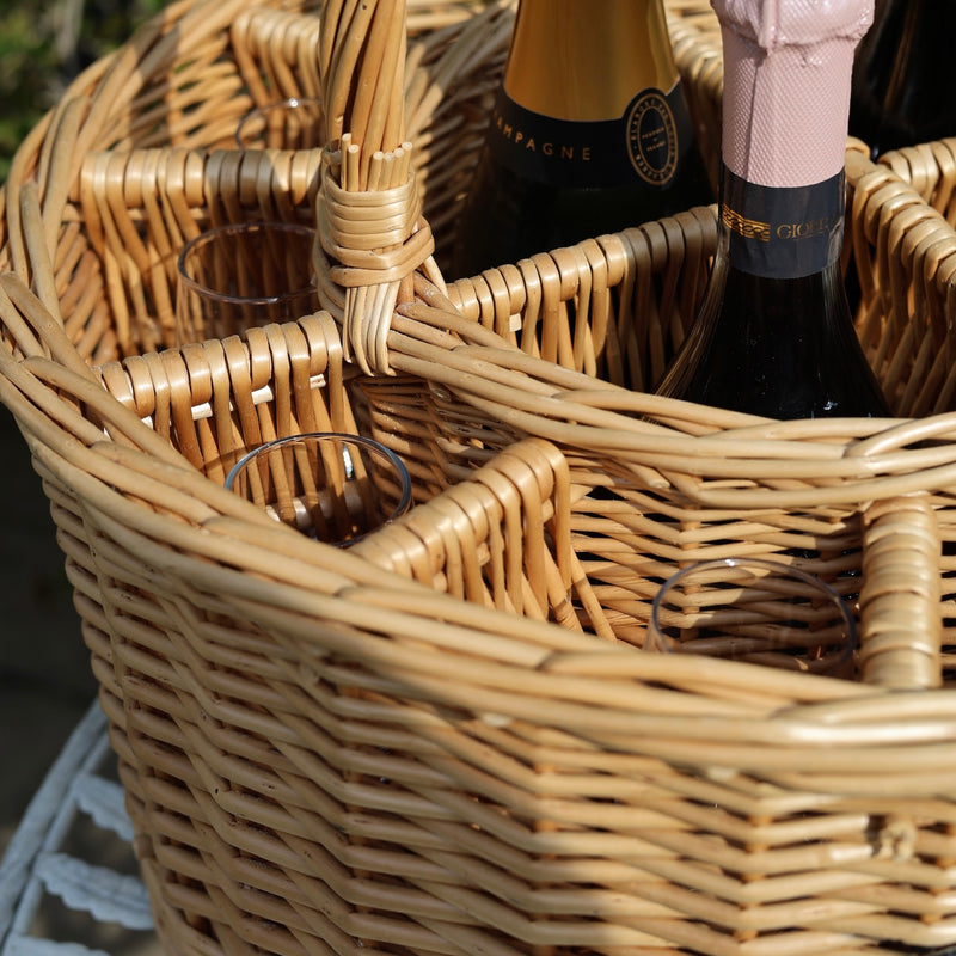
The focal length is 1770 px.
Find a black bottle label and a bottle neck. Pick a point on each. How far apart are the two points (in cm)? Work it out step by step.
Black bottle label: at (595, 142), depth: about 62.8 cm
Bottle neck: at (780, 226), depth: about 50.3 cm
Difference in the image plane: about 6.5 cm
Depth difference = 62.8 - 50.3 = 12.5 cm
Total distance = sqrt(difference in the image plane^2 + depth difference^2) = sqrt(6.5^2 + 12.5^2) = 14.1 cm
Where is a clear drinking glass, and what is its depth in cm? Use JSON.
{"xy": [754, 616], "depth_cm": 51.2}
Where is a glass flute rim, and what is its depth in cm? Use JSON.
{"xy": [767, 567], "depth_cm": 49.5}
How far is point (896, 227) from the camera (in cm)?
56.9
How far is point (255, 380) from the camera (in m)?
0.532
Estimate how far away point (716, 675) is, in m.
0.413
